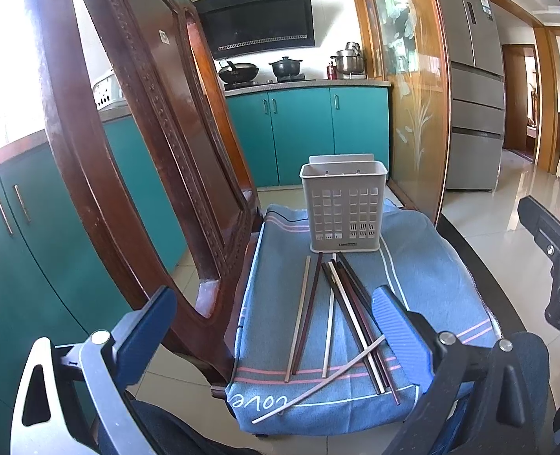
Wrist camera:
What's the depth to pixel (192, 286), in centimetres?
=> 106.1 cm.
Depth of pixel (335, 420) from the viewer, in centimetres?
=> 21.1 cm.
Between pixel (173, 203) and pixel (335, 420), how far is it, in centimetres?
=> 33.8 cm.
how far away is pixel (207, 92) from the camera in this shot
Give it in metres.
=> 0.428 m.
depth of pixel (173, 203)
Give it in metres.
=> 0.291 m.
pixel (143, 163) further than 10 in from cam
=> Yes.
